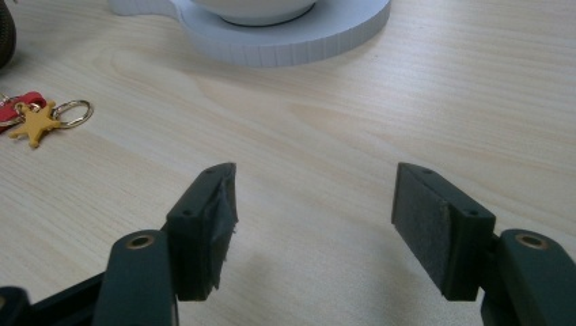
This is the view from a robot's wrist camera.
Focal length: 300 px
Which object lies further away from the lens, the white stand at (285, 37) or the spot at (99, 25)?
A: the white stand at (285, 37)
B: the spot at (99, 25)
B
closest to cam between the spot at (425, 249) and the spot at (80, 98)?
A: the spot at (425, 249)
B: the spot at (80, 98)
A
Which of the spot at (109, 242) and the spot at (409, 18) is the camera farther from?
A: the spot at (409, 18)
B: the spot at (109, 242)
A
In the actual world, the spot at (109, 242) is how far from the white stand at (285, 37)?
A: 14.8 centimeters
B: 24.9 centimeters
A
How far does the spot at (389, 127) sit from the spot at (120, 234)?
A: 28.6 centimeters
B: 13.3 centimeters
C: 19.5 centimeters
B
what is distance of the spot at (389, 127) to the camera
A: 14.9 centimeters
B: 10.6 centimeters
A
